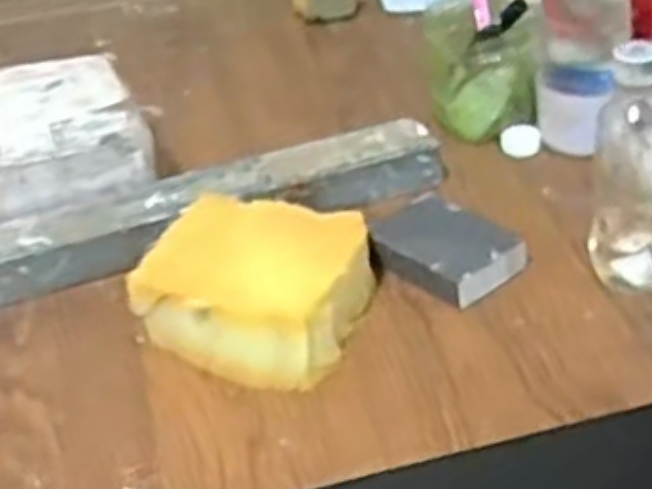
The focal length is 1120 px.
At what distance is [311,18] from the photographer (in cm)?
121.3

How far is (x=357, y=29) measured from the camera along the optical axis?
1.19 meters

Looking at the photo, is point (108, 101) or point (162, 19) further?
point (162, 19)

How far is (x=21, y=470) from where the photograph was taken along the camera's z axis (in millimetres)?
684

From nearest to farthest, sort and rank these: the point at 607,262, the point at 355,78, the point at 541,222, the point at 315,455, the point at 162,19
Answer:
the point at 315,455
the point at 607,262
the point at 541,222
the point at 355,78
the point at 162,19

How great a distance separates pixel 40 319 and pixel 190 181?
0.15 meters

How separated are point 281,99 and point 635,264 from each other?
442 mm

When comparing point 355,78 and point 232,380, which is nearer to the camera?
point 232,380

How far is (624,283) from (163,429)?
318 millimetres

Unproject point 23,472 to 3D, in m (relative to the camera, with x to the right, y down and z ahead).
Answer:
(-0.177, 0.135, 0.683)

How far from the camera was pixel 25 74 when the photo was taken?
2.996 feet

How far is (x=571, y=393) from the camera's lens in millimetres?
670

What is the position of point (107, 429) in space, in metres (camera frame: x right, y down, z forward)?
(-0.133, 0.113, 0.705)

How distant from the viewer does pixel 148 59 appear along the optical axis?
1.19 metres

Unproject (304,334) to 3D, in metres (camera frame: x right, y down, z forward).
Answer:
(-0.013, 0.055, 0.696)

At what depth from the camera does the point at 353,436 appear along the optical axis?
26.33 inches

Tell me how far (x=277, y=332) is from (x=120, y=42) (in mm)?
620

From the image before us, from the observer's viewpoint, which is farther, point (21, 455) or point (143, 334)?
point (143, 334)

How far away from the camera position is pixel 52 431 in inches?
28.09

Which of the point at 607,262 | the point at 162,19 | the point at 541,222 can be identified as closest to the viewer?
the point at 607,262

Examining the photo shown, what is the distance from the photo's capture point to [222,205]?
0.82 meters

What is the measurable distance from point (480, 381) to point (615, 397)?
0.283 feet

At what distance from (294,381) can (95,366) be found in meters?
0.14
